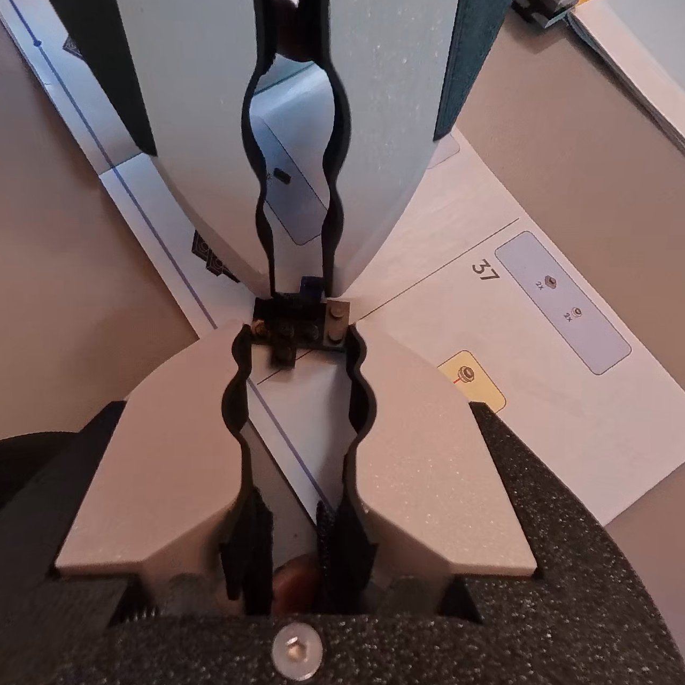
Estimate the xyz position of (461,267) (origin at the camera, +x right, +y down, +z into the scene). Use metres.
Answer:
(0.041, -0.027, 0.161)

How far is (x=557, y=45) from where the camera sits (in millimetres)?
194

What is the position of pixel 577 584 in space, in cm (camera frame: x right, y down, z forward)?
(3.3, 3.5, 6.4)

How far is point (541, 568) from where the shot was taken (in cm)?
6.5

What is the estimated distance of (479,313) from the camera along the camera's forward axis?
15.7 cm

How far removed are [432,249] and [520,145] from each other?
5.9 centimetres

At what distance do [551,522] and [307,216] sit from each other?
0.411ft

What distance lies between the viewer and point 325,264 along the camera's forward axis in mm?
135

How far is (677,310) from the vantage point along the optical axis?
0.539 feet

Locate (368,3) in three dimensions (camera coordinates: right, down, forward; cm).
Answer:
(0.4, -6.8, 8.9)

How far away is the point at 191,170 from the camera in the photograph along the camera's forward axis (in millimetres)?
104

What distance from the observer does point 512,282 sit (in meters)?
0.162

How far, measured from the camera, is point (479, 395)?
0.149 m

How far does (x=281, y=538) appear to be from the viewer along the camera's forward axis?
0.428 feet
